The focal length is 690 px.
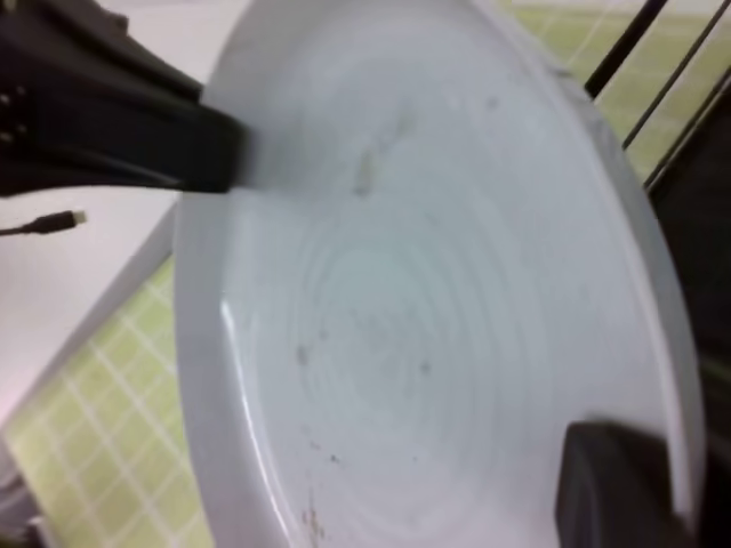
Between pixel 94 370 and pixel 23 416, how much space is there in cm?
9.1

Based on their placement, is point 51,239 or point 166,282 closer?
point 166,282

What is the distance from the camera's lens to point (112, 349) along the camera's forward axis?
0.678 meters

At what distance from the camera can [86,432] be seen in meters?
0.628

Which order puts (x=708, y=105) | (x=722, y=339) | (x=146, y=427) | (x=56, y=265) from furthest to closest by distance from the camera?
1. (x=56, y=265)
2. (x=146, y=427)
3. (x=708, y=105)
4. (x=722, y=339)

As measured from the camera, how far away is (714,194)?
0.434 metres

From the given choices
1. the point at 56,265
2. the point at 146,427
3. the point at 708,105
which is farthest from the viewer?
the point at 56,265

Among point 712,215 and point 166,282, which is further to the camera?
point 166,282

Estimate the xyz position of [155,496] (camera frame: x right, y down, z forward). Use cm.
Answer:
(-15.3, 15.7, 54.2)

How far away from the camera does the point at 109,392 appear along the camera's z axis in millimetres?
642

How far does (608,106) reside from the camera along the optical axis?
539mm

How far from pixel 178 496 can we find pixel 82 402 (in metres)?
0.180

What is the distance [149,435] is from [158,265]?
20.7 centimetres

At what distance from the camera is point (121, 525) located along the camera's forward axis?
1.783ft

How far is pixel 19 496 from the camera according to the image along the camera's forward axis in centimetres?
63.0

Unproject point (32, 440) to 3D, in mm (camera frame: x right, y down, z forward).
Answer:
(-303, 138, 662)

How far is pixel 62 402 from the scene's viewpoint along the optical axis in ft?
2.200

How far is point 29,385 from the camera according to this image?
708mm

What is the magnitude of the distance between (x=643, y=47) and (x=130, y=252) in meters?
0.521

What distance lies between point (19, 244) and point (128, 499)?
1.513 ft

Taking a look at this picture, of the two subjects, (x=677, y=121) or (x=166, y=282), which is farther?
(x=166, y=282)

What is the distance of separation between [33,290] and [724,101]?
0.712 meters

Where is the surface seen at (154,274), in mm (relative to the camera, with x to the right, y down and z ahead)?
(-204, -20, 718)
